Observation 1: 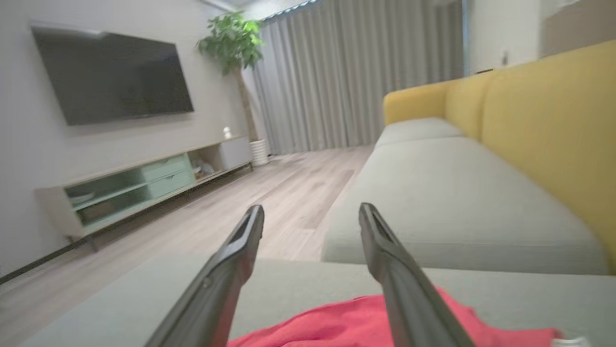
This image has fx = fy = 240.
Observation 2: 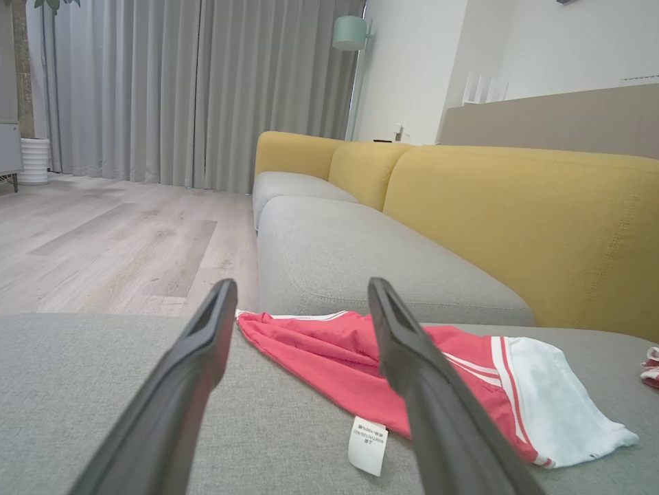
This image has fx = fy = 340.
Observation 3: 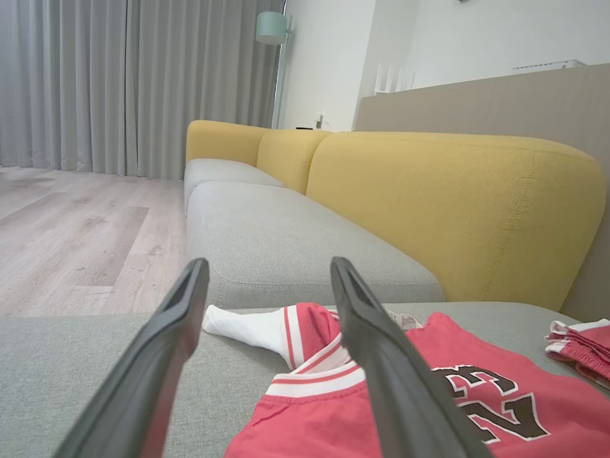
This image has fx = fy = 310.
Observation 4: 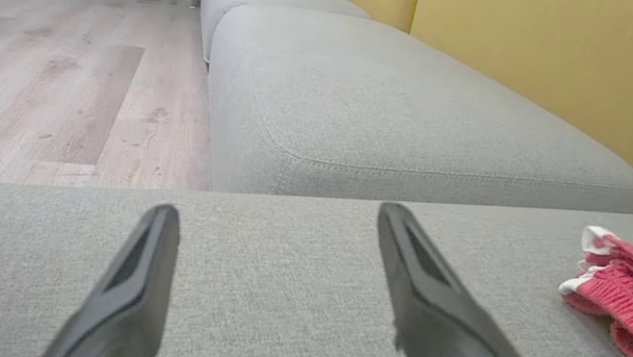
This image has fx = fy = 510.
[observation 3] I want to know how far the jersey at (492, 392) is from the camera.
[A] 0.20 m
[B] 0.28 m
B

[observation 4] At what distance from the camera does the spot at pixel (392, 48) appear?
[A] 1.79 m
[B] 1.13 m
B

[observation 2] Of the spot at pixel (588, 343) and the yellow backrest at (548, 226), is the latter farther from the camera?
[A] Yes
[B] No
A

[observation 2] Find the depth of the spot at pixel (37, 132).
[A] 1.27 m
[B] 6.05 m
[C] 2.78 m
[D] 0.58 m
C

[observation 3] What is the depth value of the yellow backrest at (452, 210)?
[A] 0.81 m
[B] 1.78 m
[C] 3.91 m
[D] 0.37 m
A

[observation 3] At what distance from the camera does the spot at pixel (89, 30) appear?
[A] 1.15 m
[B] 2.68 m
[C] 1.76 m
B

